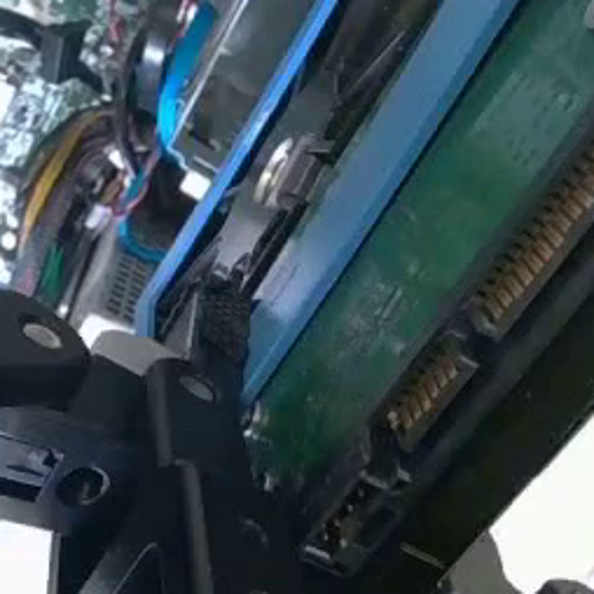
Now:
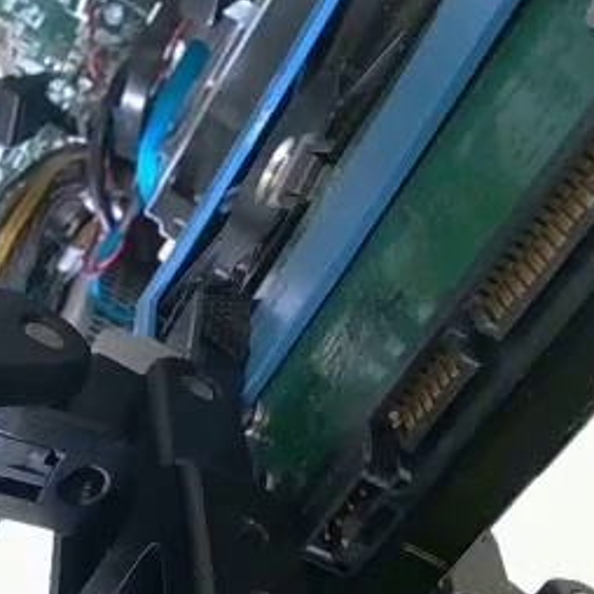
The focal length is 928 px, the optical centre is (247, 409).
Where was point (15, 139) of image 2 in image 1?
[57, 76]
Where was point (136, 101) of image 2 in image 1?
[156, 55]
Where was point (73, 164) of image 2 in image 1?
[99, 120]
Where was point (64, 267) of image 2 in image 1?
[91, 224]
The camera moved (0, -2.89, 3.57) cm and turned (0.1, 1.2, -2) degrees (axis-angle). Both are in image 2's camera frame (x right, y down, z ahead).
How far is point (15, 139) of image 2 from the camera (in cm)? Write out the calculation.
In image 1: (57, 76)
Lens distortion: small
Without the rotation = (57, 76) rotated by (-0.1, -1.2, 2) degrees = (49, 70)
Disparity in y = 70 − 139 = -69 px
Pixels from centre = 70 − 409 = -339 px
Depth = (focal length × move down − pixels from centre × move ahead) / disparity = (928 × (-2.89) − (-339) × 3.57) / (-69) = (-2681.92 − (-1210.23)) / (-69) = -1471.69 / (-69) = 21.3 cm
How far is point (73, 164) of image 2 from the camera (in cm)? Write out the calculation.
In image 1: (99, 120)
Lens distortion: small
Without the rotation = (99, 120) rotated by (-0.1, -1.2, 2) degrees = (89, 115)
Disparity in y = 115 − 164 = -49 px
Pixels from centre = 115 − 409 = -294 px
Depth = (focal length × move down − pixels from centre × move ahead) / disparity = (928 × (-2.89) − (-294) × 3.57) / (-49) = (-2681.92 − (-1049.58)) / (-49) = -1632.34 / (-49) = 33.3 cm
